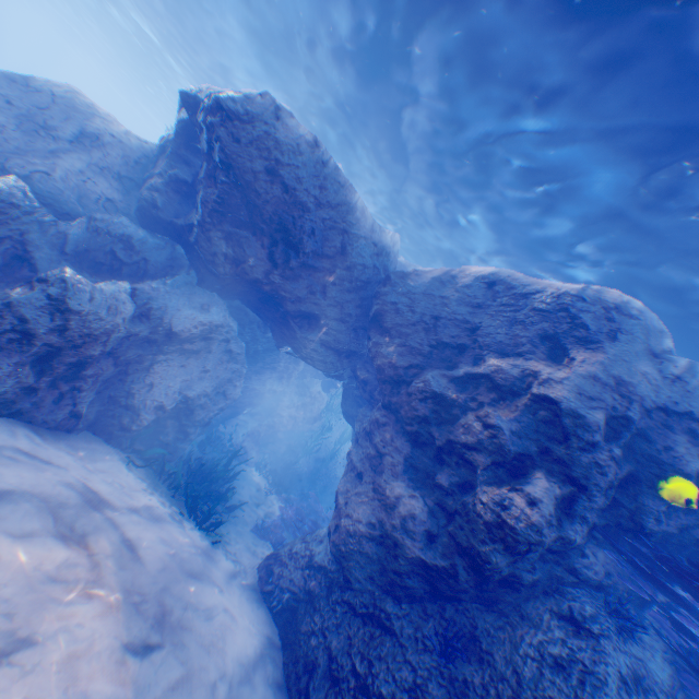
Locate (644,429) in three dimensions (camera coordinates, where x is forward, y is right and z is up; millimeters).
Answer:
(5543, 4686, -1273)

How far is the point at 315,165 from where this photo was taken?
677 centimetres

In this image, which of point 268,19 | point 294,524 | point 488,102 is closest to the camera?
point 488,102

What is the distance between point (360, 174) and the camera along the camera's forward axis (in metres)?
16.8

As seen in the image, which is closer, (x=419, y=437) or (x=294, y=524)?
(x=419, y=437)

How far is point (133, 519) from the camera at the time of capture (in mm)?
5492

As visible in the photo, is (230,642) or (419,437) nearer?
(230,642)

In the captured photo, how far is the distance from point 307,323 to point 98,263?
4567mm

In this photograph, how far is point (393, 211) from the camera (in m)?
17.5

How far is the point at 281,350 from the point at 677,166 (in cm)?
919

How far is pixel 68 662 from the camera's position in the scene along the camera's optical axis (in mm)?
3209

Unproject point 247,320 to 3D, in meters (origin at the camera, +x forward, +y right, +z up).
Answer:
(10.19, -2.98, 0.84)

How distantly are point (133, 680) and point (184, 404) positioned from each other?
18.3ft

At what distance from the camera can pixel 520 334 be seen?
6.59 metres

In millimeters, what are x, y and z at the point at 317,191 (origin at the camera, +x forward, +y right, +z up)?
(6887, -635, 3110)

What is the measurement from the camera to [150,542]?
207 inches

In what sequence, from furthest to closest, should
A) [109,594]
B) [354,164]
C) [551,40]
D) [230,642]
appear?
1. [354,164]
2. [551,40]
3. [230,642]
4. [109,594]

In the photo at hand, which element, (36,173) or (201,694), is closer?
(201,694)

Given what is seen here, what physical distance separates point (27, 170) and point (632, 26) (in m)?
10.9

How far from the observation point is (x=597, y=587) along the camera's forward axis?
545 centimetres

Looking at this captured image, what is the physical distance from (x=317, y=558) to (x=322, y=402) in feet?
33.1

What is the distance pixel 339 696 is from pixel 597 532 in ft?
15.7

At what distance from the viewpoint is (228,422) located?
44.9 feet
